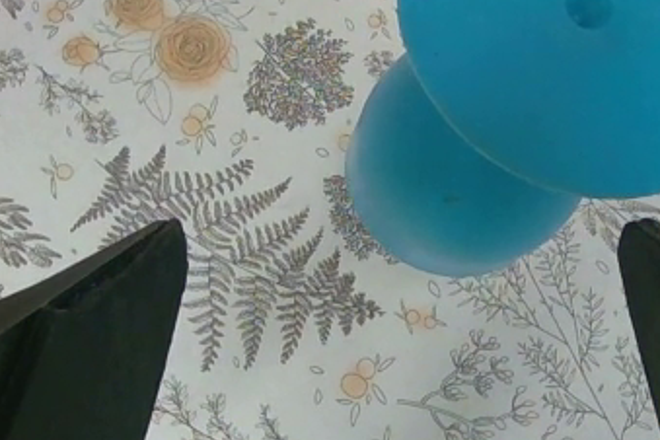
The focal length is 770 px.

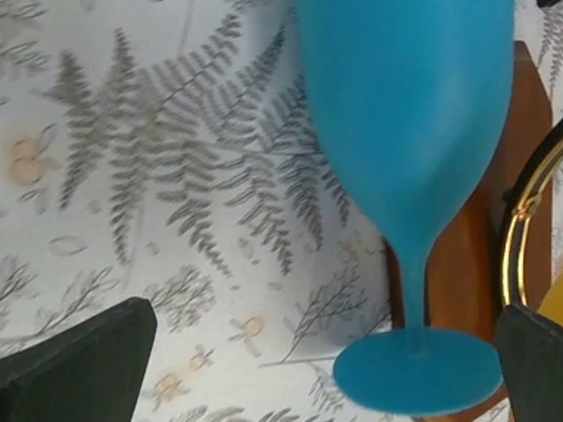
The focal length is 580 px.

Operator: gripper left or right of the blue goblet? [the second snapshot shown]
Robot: Left.
